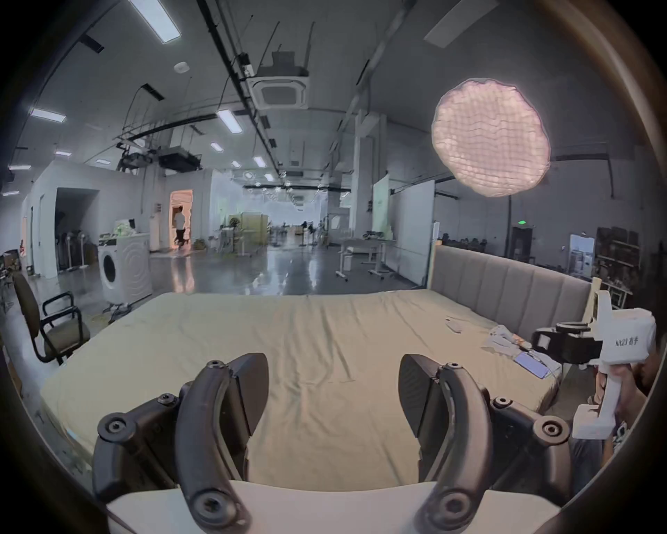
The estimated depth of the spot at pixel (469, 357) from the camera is 60 cm.
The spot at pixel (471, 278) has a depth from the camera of 102 cm.
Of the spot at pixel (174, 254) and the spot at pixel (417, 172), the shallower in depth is the spot at pixel (174, 254).
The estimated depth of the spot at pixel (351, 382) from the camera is 52 cm.
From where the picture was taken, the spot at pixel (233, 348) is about 61 cm away.
